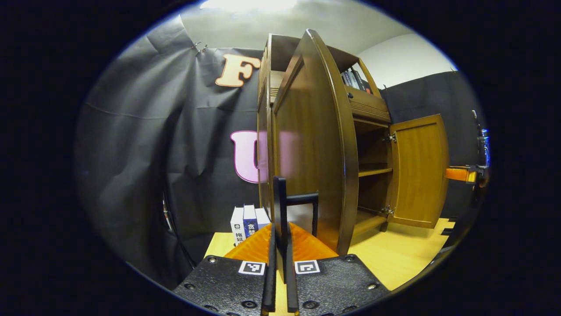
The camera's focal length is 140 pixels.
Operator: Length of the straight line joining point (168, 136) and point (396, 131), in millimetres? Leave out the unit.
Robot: 935
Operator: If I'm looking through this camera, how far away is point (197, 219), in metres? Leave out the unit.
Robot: 0.525
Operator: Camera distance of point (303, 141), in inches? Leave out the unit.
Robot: 7.0
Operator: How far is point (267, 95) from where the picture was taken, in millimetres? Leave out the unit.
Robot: 348
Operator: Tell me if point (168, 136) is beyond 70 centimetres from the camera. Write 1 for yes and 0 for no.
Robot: 0
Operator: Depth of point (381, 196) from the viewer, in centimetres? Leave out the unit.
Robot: 54.1
